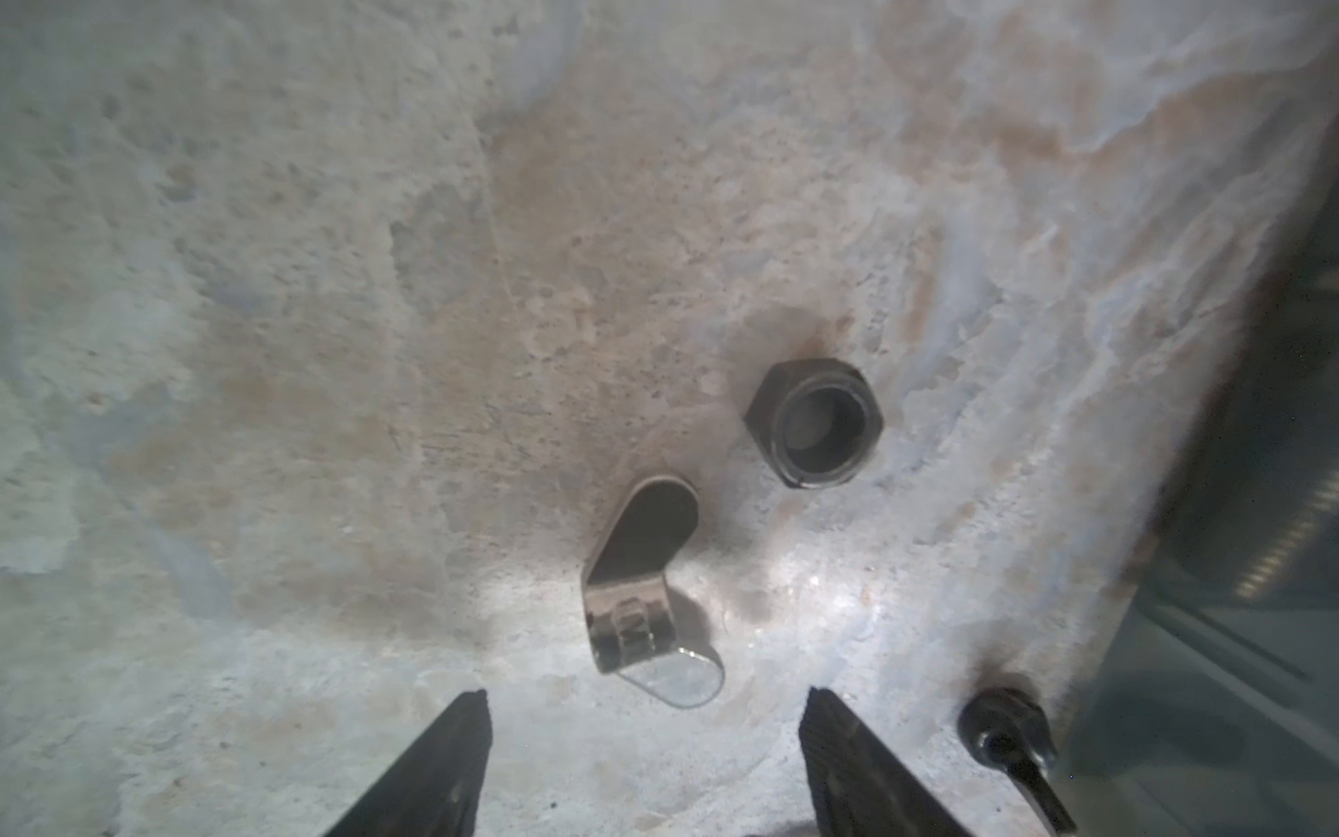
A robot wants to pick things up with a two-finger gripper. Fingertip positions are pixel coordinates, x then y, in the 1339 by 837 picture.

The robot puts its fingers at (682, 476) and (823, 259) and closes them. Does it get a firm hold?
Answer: No

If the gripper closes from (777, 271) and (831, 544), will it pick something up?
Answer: Yes

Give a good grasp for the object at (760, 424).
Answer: [[739, 513], [886, 314]]

